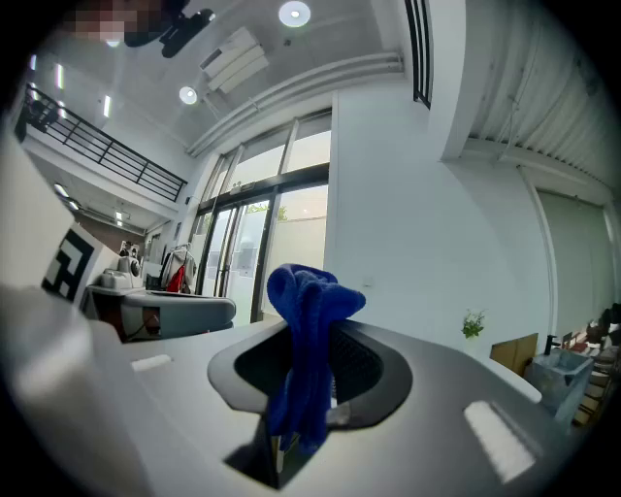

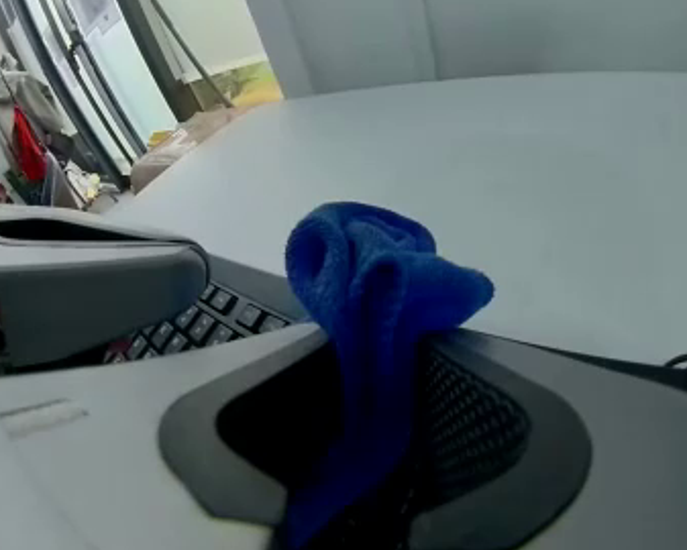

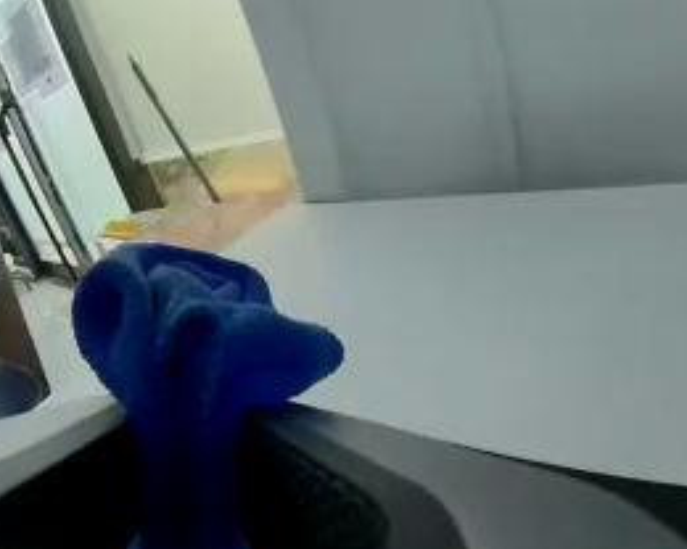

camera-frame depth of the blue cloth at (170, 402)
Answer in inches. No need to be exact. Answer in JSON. {"answer_in": 4}
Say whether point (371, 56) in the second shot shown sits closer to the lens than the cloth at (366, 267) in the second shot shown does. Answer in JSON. {"answer": false}
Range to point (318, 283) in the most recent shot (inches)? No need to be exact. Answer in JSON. {"answer_in": 17}
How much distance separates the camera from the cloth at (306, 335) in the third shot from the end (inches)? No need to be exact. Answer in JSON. {"answer_in": 4}
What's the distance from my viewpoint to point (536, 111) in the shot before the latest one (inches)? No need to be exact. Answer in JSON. {"answer_in": 10}
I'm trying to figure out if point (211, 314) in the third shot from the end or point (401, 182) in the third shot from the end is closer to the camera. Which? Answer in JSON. {"answer": "point (211, 314) in the third shot from the end"}
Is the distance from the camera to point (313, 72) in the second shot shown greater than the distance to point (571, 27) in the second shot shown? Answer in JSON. {"answer": true}
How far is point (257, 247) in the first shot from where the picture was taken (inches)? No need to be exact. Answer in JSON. {"answer_in": 80}
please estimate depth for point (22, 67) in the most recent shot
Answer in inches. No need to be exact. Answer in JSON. {"answer_in": 49}
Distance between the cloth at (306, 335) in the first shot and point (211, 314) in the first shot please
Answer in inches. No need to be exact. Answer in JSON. {"answer_in": 4}
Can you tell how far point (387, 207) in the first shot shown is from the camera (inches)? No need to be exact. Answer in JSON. {"answer_in": 45}
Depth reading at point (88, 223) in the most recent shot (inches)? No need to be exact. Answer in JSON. {"answer_in": 68}
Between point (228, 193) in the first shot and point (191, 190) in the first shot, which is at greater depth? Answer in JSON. {"answer": "point (191, 190) in the first shot"}
